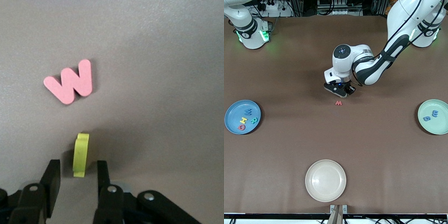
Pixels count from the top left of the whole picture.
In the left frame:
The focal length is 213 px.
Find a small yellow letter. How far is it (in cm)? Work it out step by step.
Location: (81, 154)
Edges: (78, 177), (82, 133)
Apparent size = √((82 - 78)² + (177 - 133)²) = 44 px
Physical size ≈ 3.3 cm
Distance = focal length × physical size / apparent size = 213 × 3.3 / 44 = 16.0 cm
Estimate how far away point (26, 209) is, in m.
0.098
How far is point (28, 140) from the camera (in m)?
0.163
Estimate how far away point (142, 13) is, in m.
0.148
